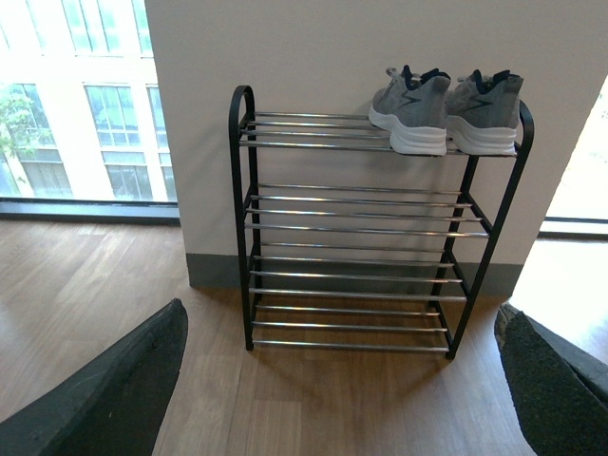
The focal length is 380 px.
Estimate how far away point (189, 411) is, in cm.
73.3
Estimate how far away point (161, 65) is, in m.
0.71
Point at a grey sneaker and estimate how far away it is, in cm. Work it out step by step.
Pixel: (408, 108)
Edges: (406, 153), (410, 72)
Apparent span = sqrt((410 - 406)^2 + (153 - 72)^2) = 81 px
True span ≈ 12.6 cm
Distance from the camera = focal length * true span / apparent span = 380 * 12.6 / 81 = 59.1 cm
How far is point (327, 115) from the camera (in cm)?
72.5
